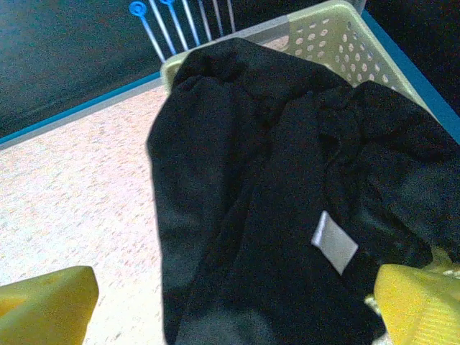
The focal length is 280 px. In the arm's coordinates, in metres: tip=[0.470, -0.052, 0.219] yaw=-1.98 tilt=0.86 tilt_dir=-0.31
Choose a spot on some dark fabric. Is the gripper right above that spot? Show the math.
Dark fabric: at (264, 141)
Spot straight below the gripper: (253, 286)
Offset right in the image ≈ 0.012 m
Offset up in the image ≈ 0.130 m
Image right, in the arm's axes = (cos(yaw), sin(yaw)) = (cos(-1.98), sin(-1.98)) = (-0.398, -0.917)
Image up, in the arm's axes = (-sin(yaw), cos(yaw)) = (0.917, -0.398)
Move = offset right × image right + offset up × image up = 0.012 × (-0.398, -0.917) + 0.130 × (0.917, -0.398) = (0.114, -0.063) m
New position = tip + move = (0.470, -0.052) + (0.114, -0.063) = (0.584, -0.115) m
Length of the move = √(0.114² + (-0.063)²) = 0.130 m
Lined up (within 0.02 m)? 0.130 ≥ 0.02, so no
